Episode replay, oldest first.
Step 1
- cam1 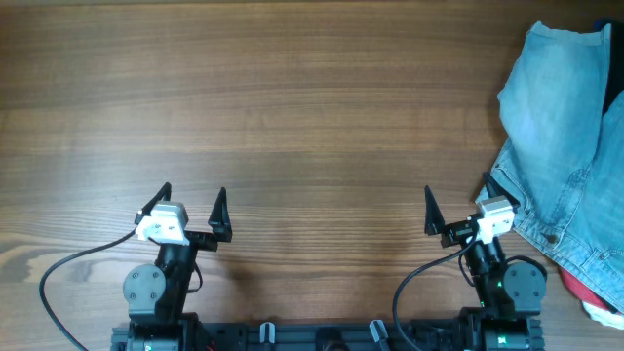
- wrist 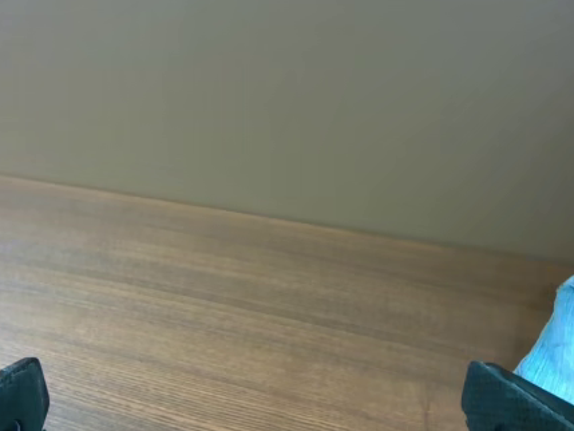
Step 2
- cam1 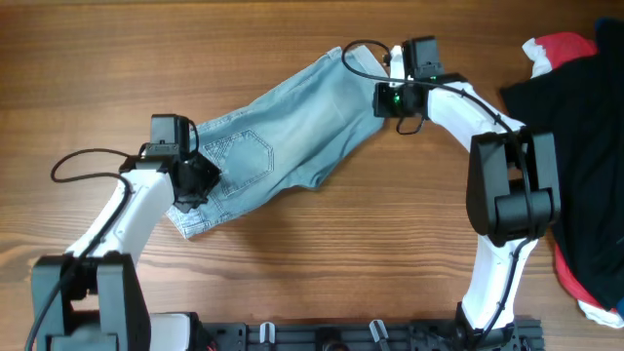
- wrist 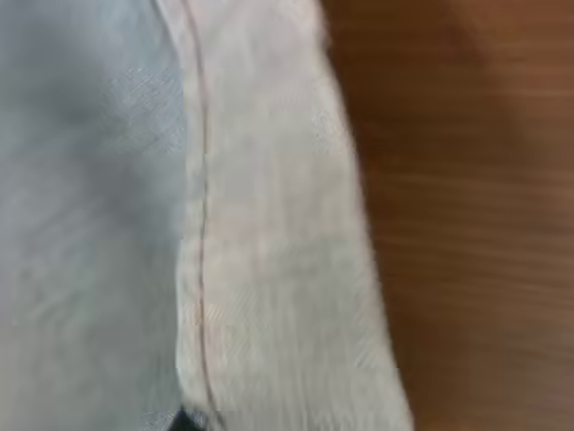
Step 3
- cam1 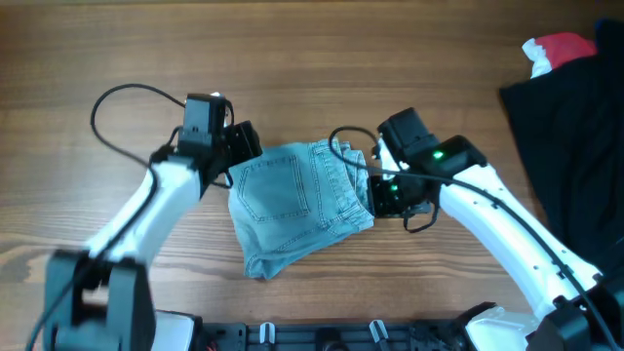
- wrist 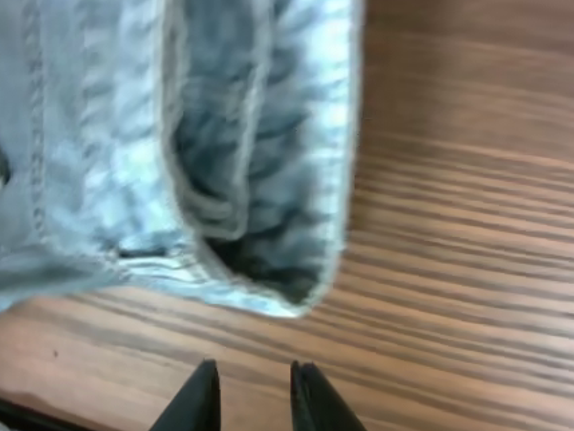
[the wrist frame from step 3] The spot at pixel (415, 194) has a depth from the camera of 7.1 inches.
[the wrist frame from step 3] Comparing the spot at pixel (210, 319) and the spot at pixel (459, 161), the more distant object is the spot at pixel (210, 319).
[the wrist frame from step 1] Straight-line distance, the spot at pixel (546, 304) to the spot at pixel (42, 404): 20.9 inches.
